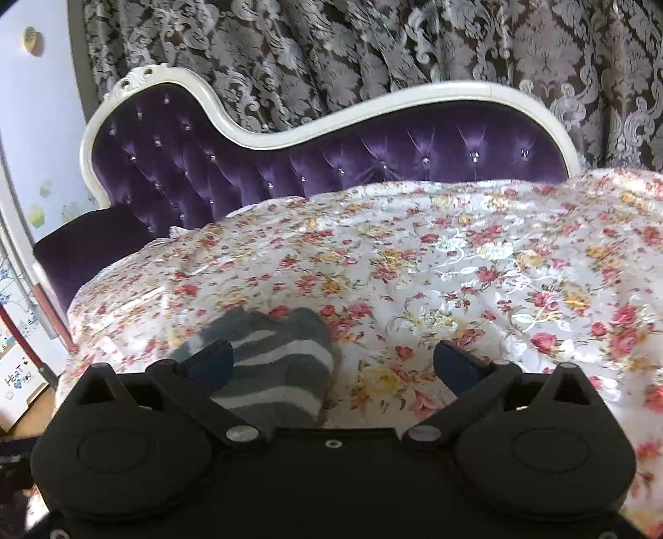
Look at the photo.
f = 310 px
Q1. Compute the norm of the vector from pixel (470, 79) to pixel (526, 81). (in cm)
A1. Close to 12.0 centimetres.

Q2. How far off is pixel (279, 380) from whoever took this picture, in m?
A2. Close to 0.184 metres.

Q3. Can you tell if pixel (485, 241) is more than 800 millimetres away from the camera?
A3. Nope.

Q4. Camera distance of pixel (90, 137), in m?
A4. Maybe 0.667 metres.

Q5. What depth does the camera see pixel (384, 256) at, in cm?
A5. Looks like 37.4 centimetres.

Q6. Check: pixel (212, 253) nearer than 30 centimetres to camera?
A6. Nope.

